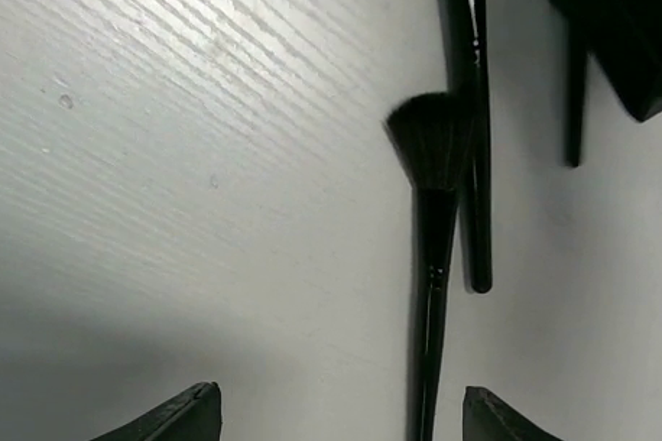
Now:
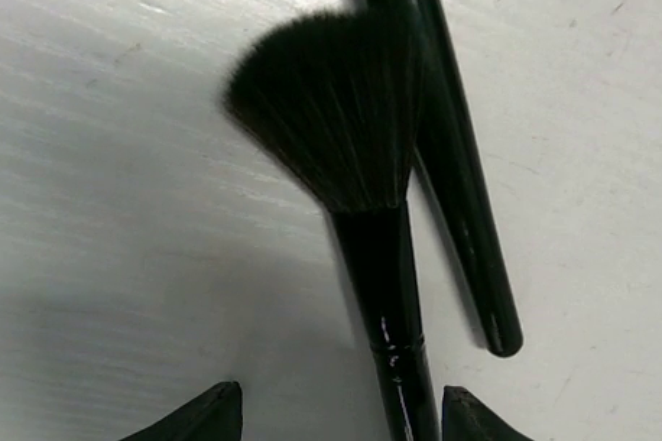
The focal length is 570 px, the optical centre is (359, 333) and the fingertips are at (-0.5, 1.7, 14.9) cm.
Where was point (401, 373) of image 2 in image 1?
[434, 283]
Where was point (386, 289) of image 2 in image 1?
[438, 235]
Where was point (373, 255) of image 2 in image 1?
[437, 215]
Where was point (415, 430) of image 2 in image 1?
[432, 321]
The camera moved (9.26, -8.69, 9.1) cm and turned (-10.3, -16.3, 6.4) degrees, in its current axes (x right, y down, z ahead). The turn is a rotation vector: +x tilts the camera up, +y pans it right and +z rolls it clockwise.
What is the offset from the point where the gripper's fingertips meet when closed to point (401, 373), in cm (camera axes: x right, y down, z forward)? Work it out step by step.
Match in image 1: (434, 283)
Lens distortion: small
Corrected for the turn = (434, 283) rotated by (10.3, 16.3, -6.4) degrees = (603, 149)
Disparity in y = 149 - 373 = -224 px
Pixels from centre = 149 - 333 = -184 px
Depth = (focal length * move down - pixels from centre * move ahead) / disparity = (570 * (-8.69) - (-184) * 9.1) / (-224) = (-4953.3 - (-1674.4)) / (-224) = -3278.9 / (-224) = 14.6 cm
Right of the camera = (x - centre x) * depth / focal length = (401 - 359) * 14.6 / 570 = 1.1 cm
Down from the camera = (y - centre y) * depth / focal length = (373 - 333) * 14.6 / 570 = 1.0 cm
From the fingertips = (right, down, depth) - fingertips = (1.1, 1.0, 14.6) - (-0.5, 1.7, 14.9) = (1.6, -0.7, -0.3) cm
Between the fingers? yes
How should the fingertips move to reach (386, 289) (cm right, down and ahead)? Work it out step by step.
Match in image 1: (438, 235)
Lens distortion: small
Corrected for the turn = (438, 235) rotated by (10.3, 16.3, -6.4) degrees = (605, 91)
Disparity in x = 605 - 386 = 219 px
Pixels from centre = 605 - 359 = 246 px
Depth = (focal length * move right - pixels from centre * move ahead) / disparity = (570 * 9.26 - 246 * 9.1) / 219 = (5278.2 - 2238.6) / 219 = 3039.6 / 219 = 13.9 cm
Right of the camera = (x - centre x) * depth / focal length = (386 - 359) * 13.9 / 570 = 0.7 cm
Down from the camera = (y - centre y) * depth / focal length = (289 - 333) * 13.9 / 570 = -1.1 cm
From the fingertips = (right, down, depth) - fingertips = (0.7, -1.1, 13.9) - (-0.5, 1.7, 14.9) = (1.2, -2.8, -1.0) cm
Between the fingers? no
